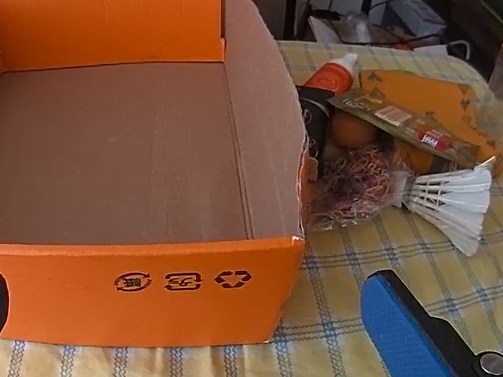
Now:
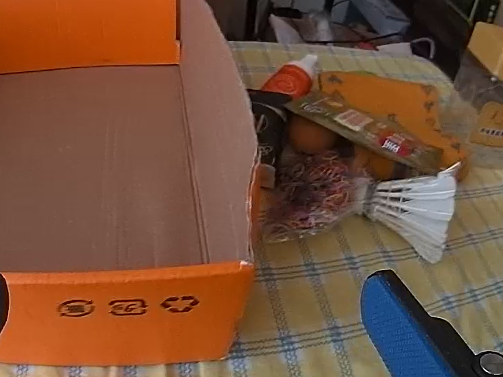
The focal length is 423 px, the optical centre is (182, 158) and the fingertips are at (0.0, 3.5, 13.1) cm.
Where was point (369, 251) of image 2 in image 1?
[408, 242]
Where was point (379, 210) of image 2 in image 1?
[418, 202]
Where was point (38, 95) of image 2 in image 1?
[86, 89]
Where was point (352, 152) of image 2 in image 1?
[392, 146]
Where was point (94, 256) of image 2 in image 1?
[145, 238]
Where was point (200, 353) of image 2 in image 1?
[247, 333]
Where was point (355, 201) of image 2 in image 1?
[395, 193]
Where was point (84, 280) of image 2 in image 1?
[144, 252]
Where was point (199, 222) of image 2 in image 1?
[245, 210]
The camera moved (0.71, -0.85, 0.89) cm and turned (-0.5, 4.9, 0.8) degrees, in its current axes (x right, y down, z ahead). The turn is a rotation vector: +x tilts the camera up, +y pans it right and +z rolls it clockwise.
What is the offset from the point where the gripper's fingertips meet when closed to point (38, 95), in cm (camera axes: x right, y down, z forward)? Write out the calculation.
Same point in image 1: (86, 89)
Lens distortion: too large to triangulate
Depth by eye ≈ 35.0 cm
Right of the camera ≈ -12.6 cm
Down from the camera ≈ -5.5 cm
From the fingertips = (right, down, depth) − fingertips = (-12.6, -5.5, 35.0) − (0.0, 3.5, 13.1) = (-12.6, -9.0, 21.9) cm
Would the fingertips close on that exact spot? no
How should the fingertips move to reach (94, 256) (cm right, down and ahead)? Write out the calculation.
Same point in image 1: (145, 238)
Lens distortion: too large to triangulate
Depth by eye ≈ 23.6 cm
Right of the camera ≈ -5.1 cm
Down from the camera ≈ 5.7 cm
From the fingertips = (right, down, depth) − fingertips = (-5.1, 5.7, 23.6) − (0.0, 3.5, 13.1) = (-5.1, 2.2, 10.5) cm
Would the fingertips close on that exact spot? no
